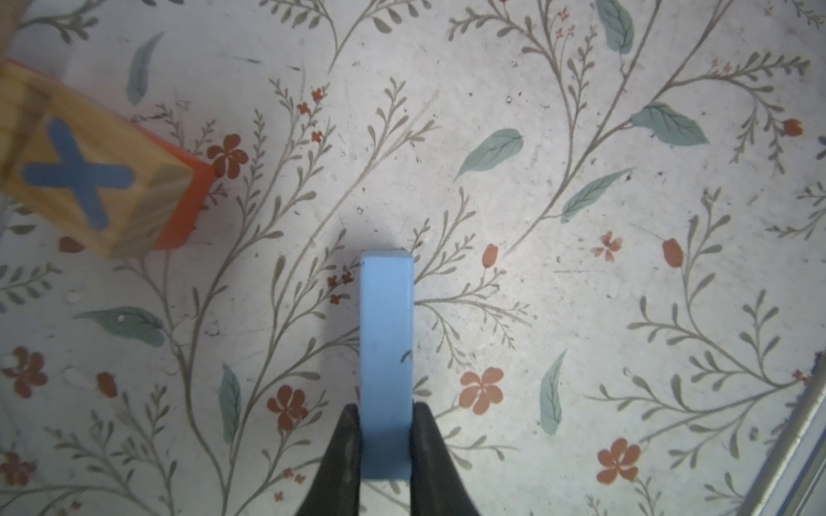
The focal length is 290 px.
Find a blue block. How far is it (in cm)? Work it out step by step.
Pixel: (385, 411)
Edge pixels: (360, 364), (412, 365)
Size in pixels = √((412 - 360)² + (365 - 364)²) = 52 px
Physical size ≈ 1.4 cm
Depth = focal length · physical size / size in pixels = 290 · 1.4 / 52 = 7.8 cm
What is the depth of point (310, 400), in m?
0.110
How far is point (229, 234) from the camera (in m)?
0.104
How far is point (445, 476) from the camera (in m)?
0.062
